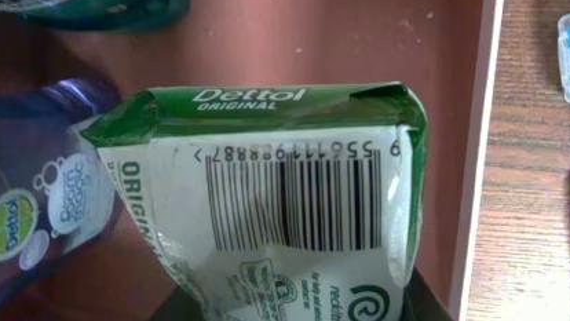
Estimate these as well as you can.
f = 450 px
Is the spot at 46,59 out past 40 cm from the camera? no
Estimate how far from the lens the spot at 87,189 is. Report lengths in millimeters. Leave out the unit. 189
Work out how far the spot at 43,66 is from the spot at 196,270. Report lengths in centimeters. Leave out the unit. 19.3
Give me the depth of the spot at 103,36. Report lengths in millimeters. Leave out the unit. 216
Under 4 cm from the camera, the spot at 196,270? no
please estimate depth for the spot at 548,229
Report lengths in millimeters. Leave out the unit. 203
